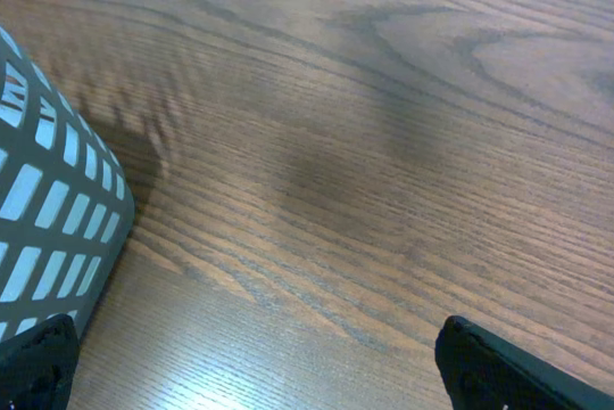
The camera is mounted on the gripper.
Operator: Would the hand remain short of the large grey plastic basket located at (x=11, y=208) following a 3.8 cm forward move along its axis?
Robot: Yes.
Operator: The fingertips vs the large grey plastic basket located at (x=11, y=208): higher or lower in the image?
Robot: The fingertips are lower in the image.
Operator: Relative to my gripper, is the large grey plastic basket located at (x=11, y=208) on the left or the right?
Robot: I'd say left.
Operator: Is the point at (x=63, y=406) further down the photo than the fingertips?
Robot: Yes.
